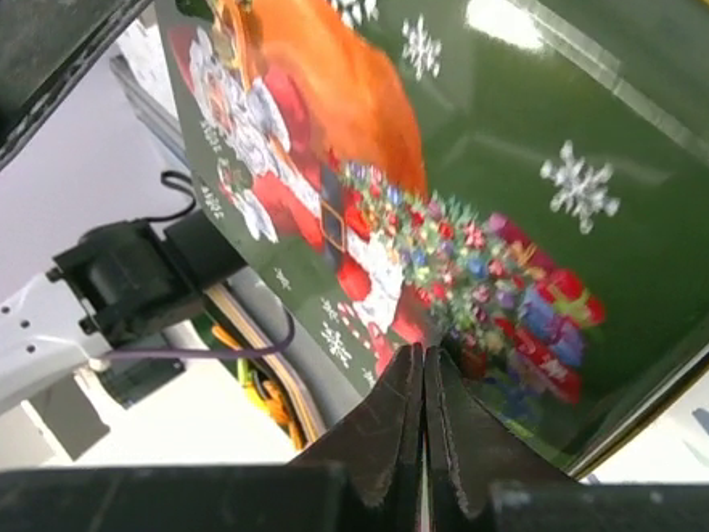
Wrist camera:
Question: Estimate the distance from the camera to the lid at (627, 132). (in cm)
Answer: 7.4 centimeters

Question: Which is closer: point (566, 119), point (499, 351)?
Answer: Point (566, 119)

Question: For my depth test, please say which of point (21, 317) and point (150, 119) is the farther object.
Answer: Point (150, 119)

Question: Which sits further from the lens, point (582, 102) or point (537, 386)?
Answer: Point (537, 386)

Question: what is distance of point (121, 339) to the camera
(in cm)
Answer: 50.8 centimeters

